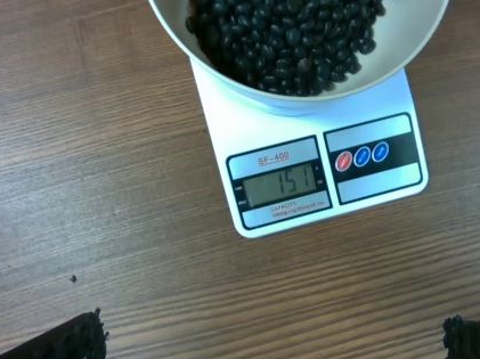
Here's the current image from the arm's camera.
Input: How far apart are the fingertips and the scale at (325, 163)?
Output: 7.5in.
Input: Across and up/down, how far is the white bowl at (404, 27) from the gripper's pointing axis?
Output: Right by 2.8in and up by 2.8in.
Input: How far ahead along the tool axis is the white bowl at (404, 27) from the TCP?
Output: 6.9in.
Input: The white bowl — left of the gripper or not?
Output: Nope.
